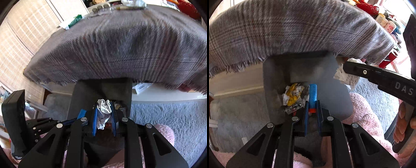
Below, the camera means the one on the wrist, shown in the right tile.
The blue foam dart near column 312, row 93 is how far from the camera? 116 mm.
The plaid grey cloth near column 299, row 26 vs the open grey trash bin near column 273, row 79: is the first one farther from the camera? (yes/no) No.
Estimate the camera's range to point column 366, row 81. 549 mm.
What is the distance between the plaid grey cloth near column 299, row 26 and point column 315, row 16, measured point to point? 33 mm.
Am I right that point column 304, row 57 is closer to the camera than point column 292, row 121, or not? (yes/no) No.
